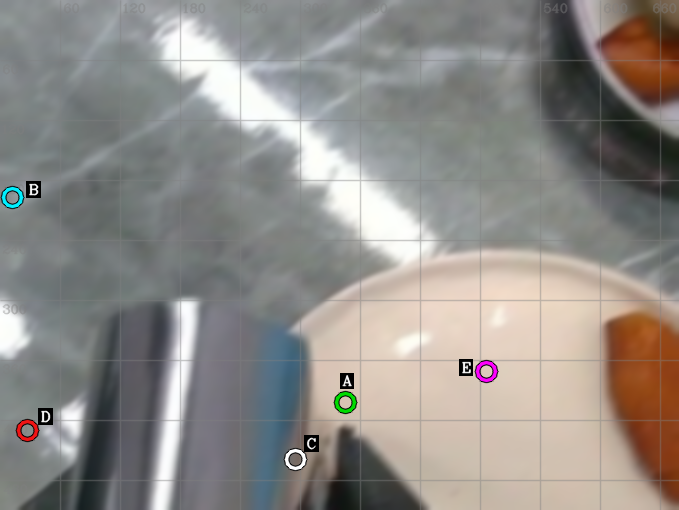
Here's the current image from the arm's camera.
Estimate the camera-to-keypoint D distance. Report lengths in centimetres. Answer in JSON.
{"answer_cm": 33.6}

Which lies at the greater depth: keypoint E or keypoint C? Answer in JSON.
{"answer": "keypoint E"}

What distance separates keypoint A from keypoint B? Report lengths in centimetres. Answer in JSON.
{"answer_cm": 14.9}

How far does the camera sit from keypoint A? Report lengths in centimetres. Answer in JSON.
{"answer_cm": 32.5}

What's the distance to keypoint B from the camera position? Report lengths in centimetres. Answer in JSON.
{"answer_cm": 35.0}

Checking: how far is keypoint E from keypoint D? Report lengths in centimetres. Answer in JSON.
{"answer_cm": 17.0}

